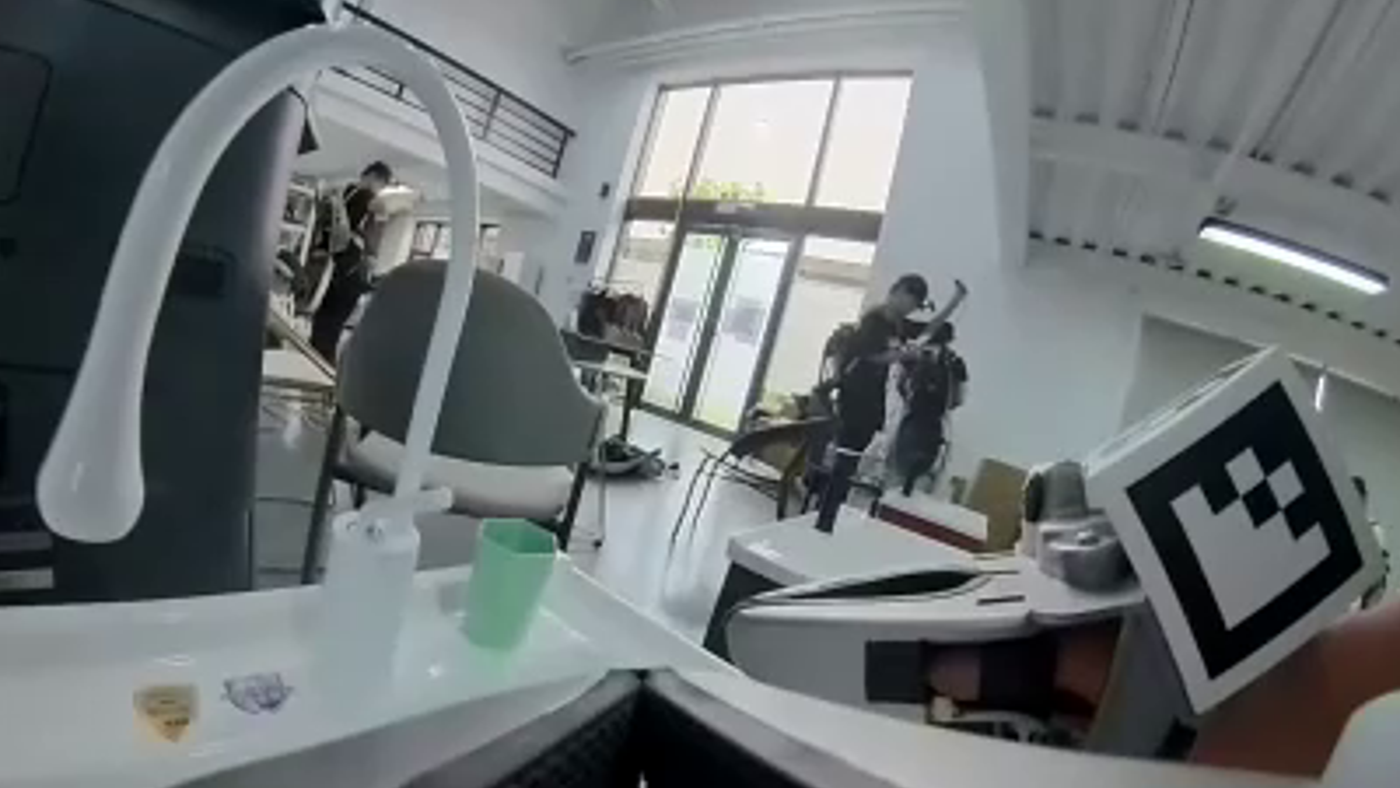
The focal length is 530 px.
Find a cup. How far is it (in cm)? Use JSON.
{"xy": [502, 604], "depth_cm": 38.2}
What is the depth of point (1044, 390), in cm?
353.5
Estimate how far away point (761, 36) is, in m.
4.779
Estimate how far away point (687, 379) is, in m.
5.570
